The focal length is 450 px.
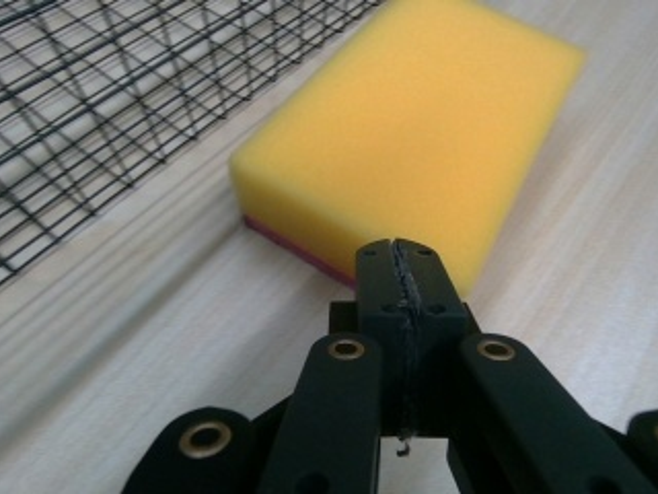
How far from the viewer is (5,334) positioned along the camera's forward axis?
0.412 feet

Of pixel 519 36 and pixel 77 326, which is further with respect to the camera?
pixel 519 36

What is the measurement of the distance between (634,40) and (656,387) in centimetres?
16.0

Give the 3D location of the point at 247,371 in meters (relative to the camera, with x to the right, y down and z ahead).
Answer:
(-0.022, 0.034, 0.124)

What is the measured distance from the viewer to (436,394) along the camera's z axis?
0.076 m

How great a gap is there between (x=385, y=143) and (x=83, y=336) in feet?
0.326

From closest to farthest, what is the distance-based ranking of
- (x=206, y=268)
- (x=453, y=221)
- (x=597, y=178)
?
1. (x=453, y=221)
2. (x=206, y=268)
3. (x=597, y=178)

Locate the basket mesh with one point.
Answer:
(50,114)

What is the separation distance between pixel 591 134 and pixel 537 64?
0.046 m

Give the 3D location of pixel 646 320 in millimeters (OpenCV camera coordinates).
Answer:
(100, 23, 134)

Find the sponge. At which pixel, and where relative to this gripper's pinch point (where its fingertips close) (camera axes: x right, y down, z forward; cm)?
(412, 132), offset (0.8, -4.0, 1.4)

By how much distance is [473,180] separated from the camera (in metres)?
0.120

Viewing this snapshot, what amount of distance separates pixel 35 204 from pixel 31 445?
71 mm

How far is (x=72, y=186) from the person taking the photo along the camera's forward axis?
0.478 feet

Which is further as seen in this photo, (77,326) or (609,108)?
(609,108)

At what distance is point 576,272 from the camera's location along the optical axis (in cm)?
14.1

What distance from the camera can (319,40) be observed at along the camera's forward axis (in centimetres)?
18.4

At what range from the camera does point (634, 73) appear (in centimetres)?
18.5

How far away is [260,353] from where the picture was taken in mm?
126
